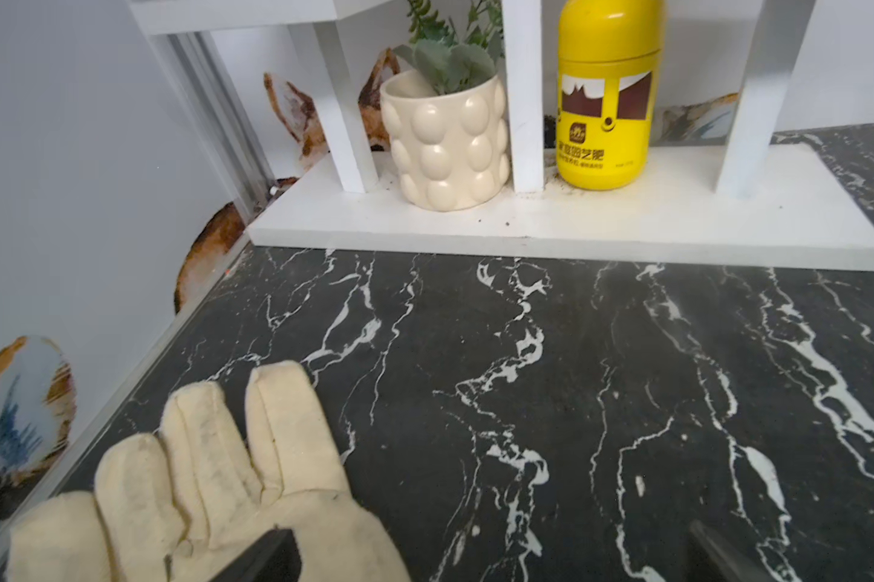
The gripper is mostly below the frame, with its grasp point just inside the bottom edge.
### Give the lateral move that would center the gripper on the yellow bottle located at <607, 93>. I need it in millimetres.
right by 79 millimetres

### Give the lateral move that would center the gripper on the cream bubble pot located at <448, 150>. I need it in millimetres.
left by 32 millimetres

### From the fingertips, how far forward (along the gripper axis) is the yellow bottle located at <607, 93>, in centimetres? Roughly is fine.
25 centimetres

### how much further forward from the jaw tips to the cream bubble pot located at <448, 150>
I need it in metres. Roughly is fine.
0.25 metres

